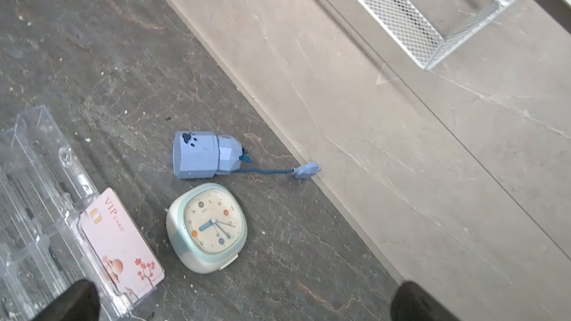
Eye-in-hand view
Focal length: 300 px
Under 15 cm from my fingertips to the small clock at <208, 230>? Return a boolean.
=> False
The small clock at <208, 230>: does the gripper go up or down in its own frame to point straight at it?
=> Down
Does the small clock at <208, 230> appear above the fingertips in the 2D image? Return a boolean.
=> True
